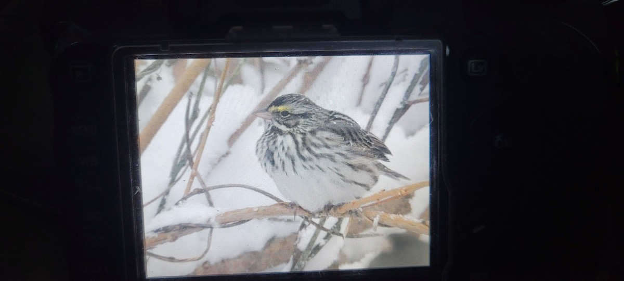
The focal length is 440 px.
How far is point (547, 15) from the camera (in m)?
0.097
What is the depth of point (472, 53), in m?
0.095
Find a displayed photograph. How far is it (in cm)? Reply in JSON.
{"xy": [284, 163], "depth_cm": 10.0}
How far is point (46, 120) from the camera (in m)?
0.107
